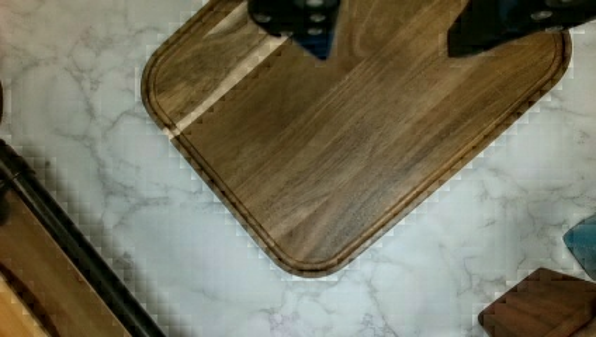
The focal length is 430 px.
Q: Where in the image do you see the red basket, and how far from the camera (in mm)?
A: No red basket in view, so I can't say.
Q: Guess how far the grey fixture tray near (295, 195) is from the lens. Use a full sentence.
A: I don't see a grey fixture tray.
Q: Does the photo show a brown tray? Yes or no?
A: yes
